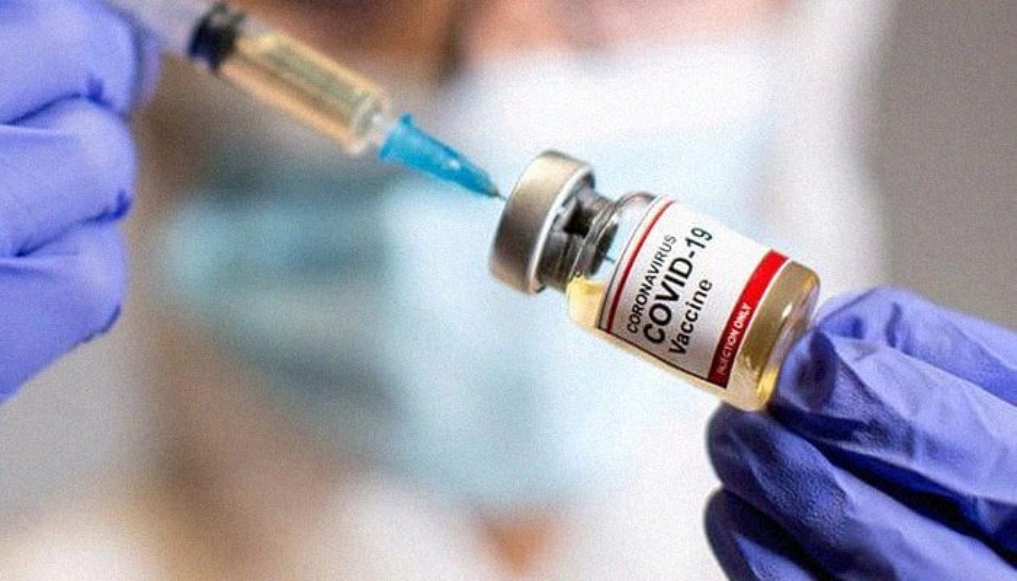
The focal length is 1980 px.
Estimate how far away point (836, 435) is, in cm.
21.8
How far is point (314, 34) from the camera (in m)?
0.283
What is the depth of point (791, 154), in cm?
30.7
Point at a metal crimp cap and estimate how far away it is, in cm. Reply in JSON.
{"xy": [535, 218], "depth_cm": 21.4}
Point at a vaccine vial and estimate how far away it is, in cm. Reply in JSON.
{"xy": [657, 279], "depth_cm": 20.6}
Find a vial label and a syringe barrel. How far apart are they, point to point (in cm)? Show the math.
Vial label: at (687, 291), depth ≈ 20.6 cm
Syringe barrel: at (308, 87), depth ≈ 24.7 cm
Offset across the image ≈ 5.0 cm
Depth offset = 24.7 − 20.6 = 4.1 cm
Straight-line distance = √(offset across the image² + depth offset²) = √(5.0² + 4.1²) = 6.5 cm
